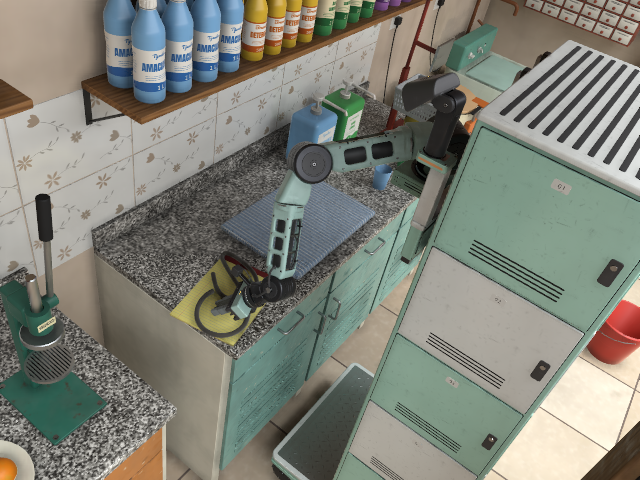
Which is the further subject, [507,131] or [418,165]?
[418,165]

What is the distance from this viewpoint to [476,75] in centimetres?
329.9

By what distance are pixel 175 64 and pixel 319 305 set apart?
3.248 feet

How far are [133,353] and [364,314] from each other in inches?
43.82

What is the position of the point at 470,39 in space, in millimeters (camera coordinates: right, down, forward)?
(854, -1138, 3318)

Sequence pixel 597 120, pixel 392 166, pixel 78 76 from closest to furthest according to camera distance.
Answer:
1. pixel 597 120
2. pixel 78 76
3. pixel 392 166

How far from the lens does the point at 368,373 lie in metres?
2.508

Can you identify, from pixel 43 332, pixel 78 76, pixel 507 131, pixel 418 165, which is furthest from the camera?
pixel 418 165

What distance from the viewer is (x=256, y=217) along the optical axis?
2020 millimetres

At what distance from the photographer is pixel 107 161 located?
1683mm

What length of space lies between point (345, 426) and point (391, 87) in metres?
1.789

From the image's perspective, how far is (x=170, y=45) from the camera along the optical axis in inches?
55.65

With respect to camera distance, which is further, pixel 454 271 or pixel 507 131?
pixel 454 271

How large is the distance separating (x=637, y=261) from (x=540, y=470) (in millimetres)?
1793

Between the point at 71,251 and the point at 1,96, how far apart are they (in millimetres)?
723

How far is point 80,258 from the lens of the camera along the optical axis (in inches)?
70.96

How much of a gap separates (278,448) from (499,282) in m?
1.307

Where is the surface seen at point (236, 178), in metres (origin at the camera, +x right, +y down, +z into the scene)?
(-0.315, -0.232, 2.204)

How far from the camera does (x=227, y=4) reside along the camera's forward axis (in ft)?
4.929

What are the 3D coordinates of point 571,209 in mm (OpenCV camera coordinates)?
(446, -54, 1037)

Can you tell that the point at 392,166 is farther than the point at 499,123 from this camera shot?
Yes

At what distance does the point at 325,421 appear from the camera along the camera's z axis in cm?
230.1

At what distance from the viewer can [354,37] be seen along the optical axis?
251.4 cm
